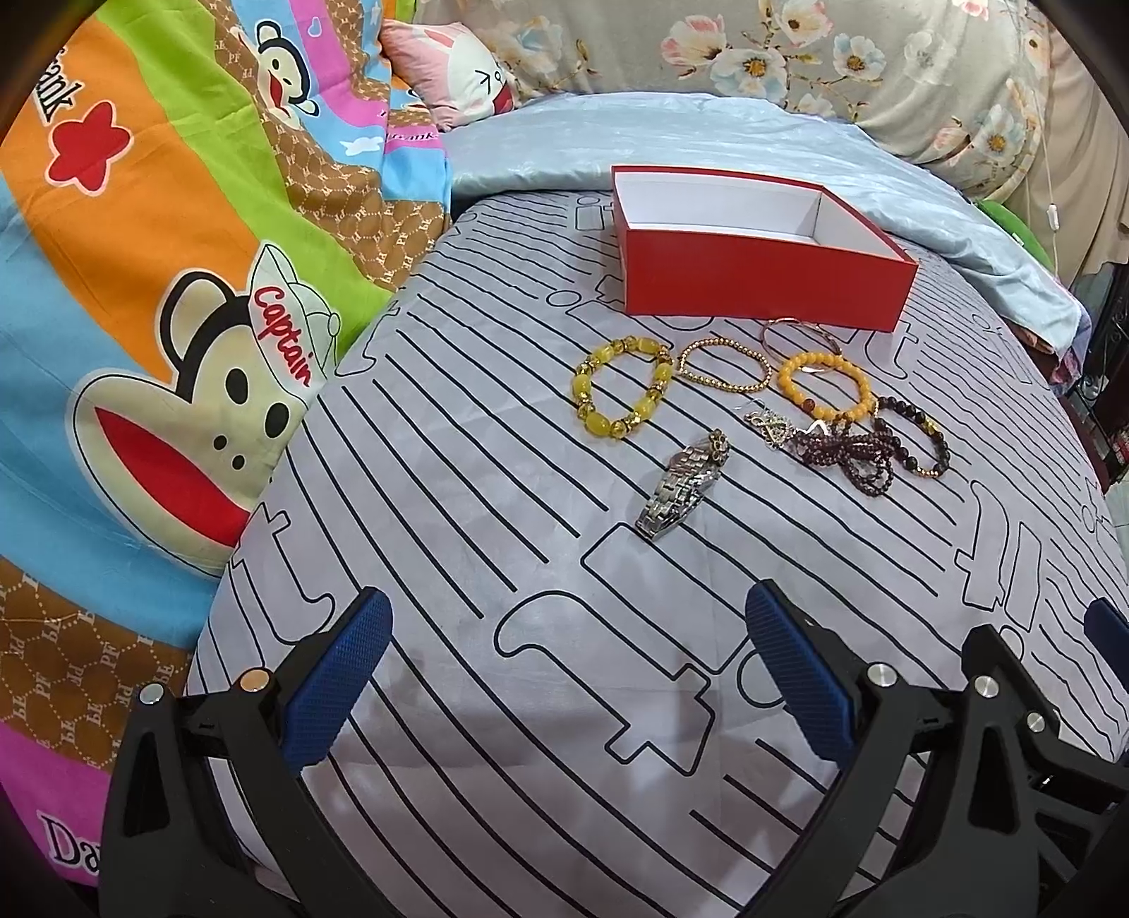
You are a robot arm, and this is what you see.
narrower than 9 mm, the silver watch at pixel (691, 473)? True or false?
false

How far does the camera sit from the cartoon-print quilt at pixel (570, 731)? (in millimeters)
The cartoon-print quilt at pixel (570, 731) sits about 139 mm away.

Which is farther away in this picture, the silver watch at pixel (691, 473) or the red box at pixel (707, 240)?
The more distant is the red box.

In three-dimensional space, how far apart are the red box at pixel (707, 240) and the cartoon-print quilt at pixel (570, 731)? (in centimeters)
Looks like 27.1 cm.

